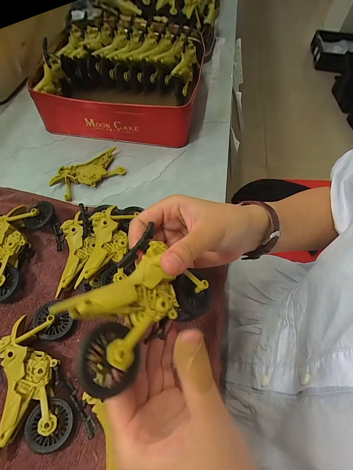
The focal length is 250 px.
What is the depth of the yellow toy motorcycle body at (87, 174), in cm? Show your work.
Endpoints: (49, 185), (114, 153)
Real size ≈ 10.2 cm
Size in the image = √((114 - 49)² + (185 - 153)²) = 72 px
Depth = focal length × real size / size in the image = 250 × 10.2 / 72 = 35.4 cm
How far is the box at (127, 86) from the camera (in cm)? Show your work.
Endpoints: (27, 82), (199, 82)
Real size ≈ 29.2 cm
Size in the image = 199 - 27 = 172 px
Depth = focal length × real size / size in the image = 250 × 29.2 / 172 = 42.4 cm
